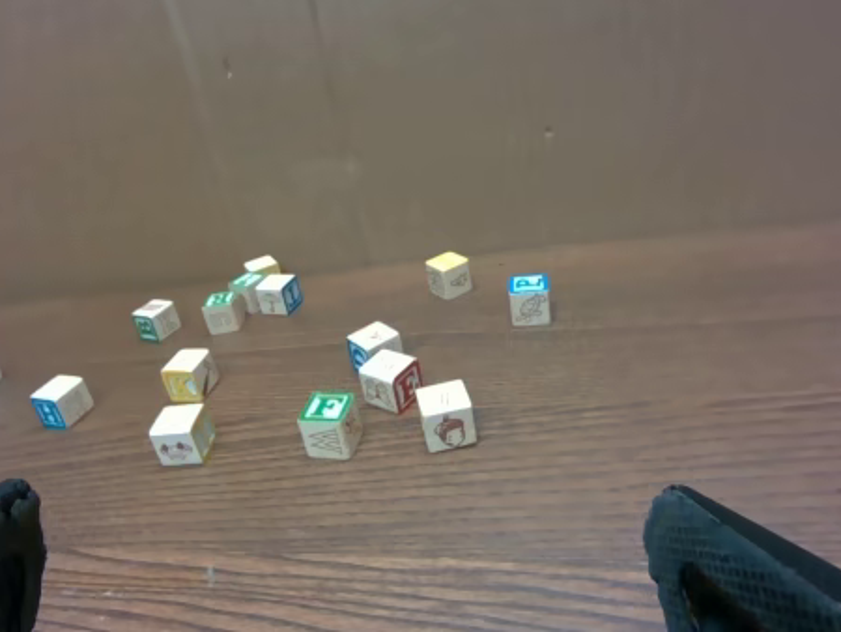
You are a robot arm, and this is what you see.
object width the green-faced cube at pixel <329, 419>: 1.5 inches
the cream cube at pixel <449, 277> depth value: 21.3 inches
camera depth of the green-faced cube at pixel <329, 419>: 14.8 inches
